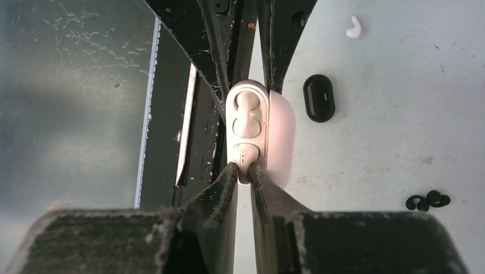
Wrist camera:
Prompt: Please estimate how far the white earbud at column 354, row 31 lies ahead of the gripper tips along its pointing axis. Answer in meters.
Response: Approx. 0.241 m.

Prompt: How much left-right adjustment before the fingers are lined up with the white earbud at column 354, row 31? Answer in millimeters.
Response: Best guess: 150 mm right.

